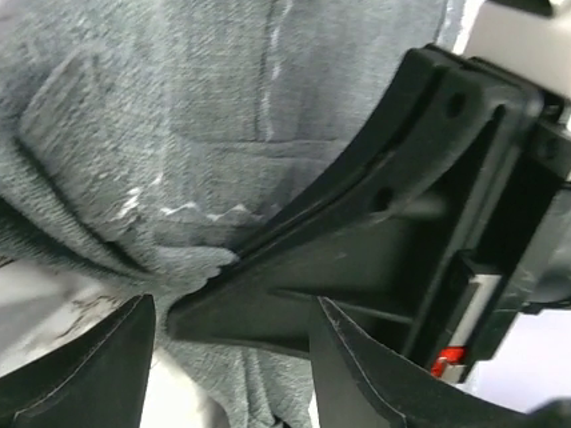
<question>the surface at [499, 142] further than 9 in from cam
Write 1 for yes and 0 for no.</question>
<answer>0</answer>
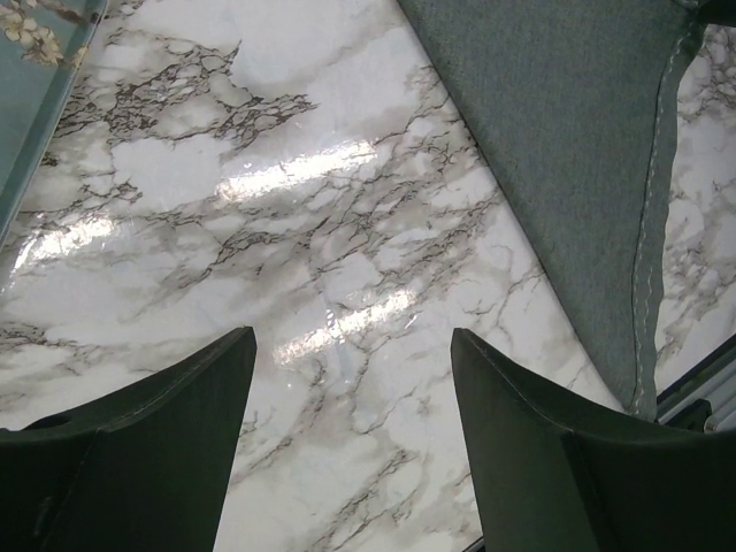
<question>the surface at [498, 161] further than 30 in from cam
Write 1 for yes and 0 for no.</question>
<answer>0</answer>
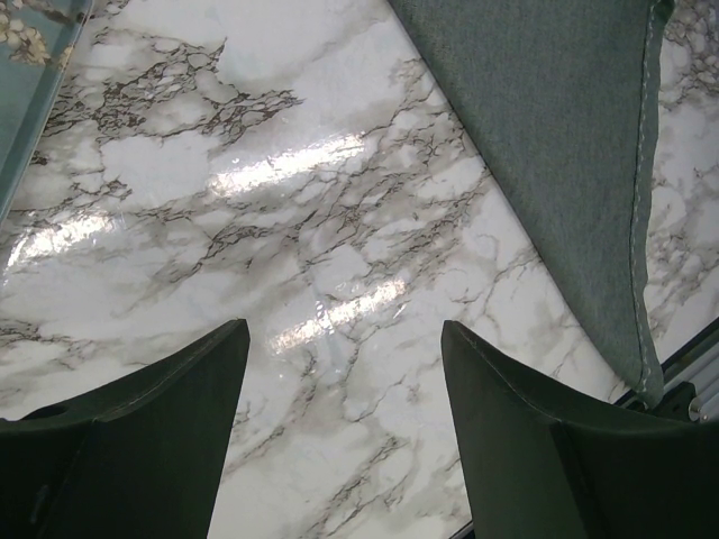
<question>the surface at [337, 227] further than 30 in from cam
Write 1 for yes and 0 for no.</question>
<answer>0</answer>
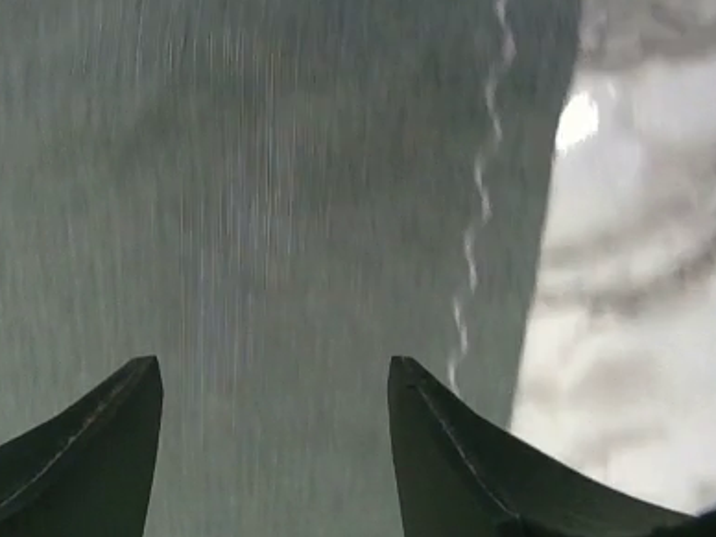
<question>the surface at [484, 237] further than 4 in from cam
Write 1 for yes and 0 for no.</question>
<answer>1</answer>
